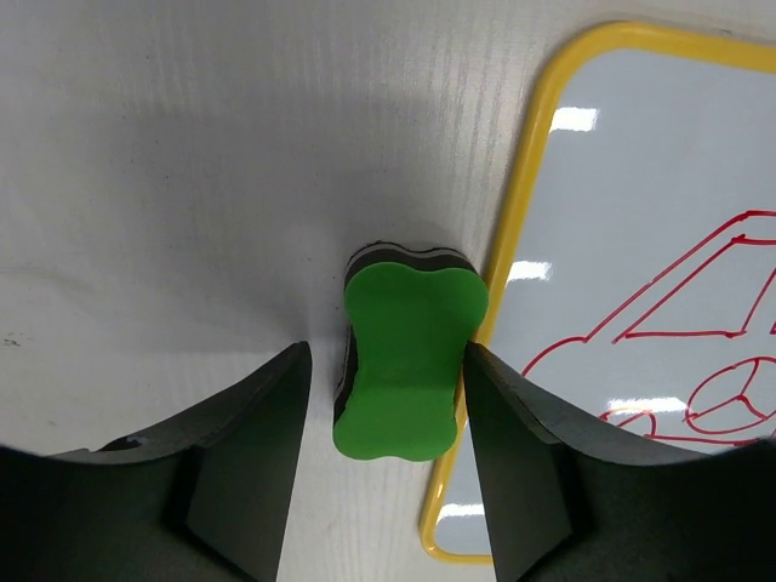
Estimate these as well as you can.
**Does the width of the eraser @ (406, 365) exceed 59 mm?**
No

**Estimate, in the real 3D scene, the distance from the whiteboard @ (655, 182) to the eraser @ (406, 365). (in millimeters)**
I get 95 mm.

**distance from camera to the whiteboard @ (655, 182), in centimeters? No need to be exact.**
It's about 15 cm away.

